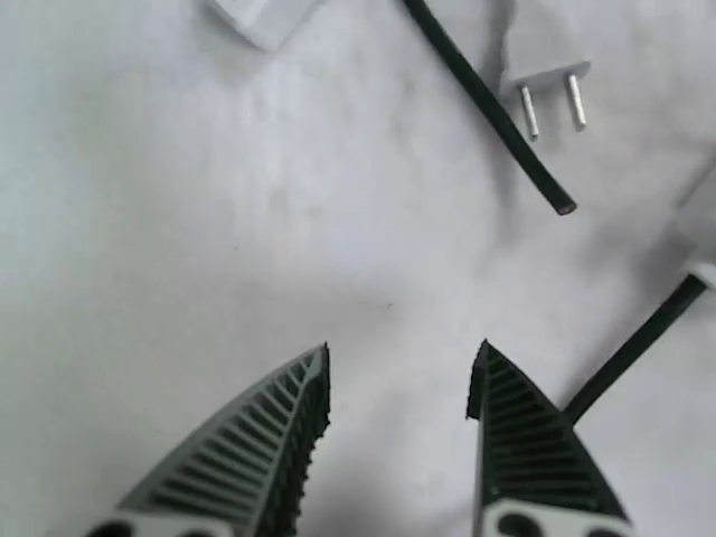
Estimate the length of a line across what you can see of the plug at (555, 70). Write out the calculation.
True span ≈ 2.2 cm
Edge pixels: (506, 67), (586, 73)
Apparent span = √((586 - 506)² + (73 - 67)²) = 80 px
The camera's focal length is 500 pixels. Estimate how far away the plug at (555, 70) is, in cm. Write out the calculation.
Distance = focal length · true span / apparent span = 500 · 2.2 / 80 = 13.8 cm
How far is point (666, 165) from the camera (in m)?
0.136
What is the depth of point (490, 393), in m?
0.104
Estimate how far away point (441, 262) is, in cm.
14.9
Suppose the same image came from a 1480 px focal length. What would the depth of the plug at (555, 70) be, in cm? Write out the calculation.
Distance = focal length · true span / apparent span = 1480 · 2.2 / 80 = 40.7 cm
